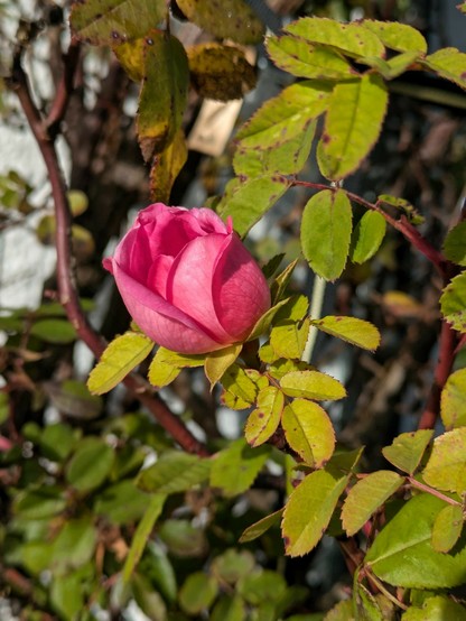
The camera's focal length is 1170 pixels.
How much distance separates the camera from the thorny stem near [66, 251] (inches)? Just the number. 18.3
